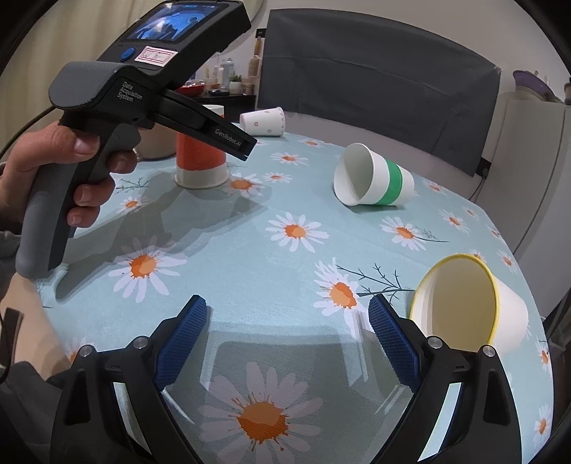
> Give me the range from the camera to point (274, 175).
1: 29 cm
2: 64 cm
1
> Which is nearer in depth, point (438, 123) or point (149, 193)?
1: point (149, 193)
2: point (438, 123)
1
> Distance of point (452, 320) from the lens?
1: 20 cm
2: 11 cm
2
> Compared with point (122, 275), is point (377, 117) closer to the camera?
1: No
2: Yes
1
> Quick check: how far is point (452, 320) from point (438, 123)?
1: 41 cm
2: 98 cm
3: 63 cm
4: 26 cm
2
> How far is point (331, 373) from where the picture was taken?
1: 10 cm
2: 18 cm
1
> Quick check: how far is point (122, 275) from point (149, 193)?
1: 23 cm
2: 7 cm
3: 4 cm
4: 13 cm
4
